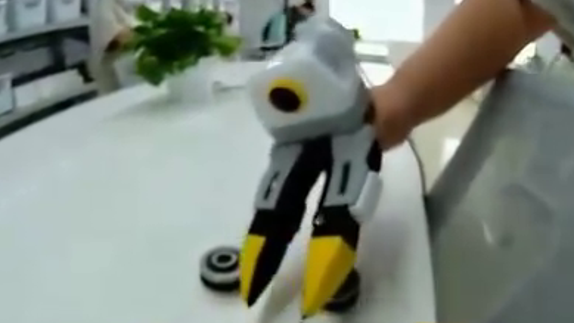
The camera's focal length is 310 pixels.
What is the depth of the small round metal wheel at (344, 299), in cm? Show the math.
Physical span ≈ 3.1 cm
Edges: (335, 313), (359, 279)
Span in the image = √((359 − 335)² + (313 − 279)²) = 42 px
Depth = focal length × physical span / span in the image = 310 × 3.1 / 42 = 22.9 cm
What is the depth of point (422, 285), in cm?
23.3
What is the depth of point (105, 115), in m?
0.82
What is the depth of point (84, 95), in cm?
219.1
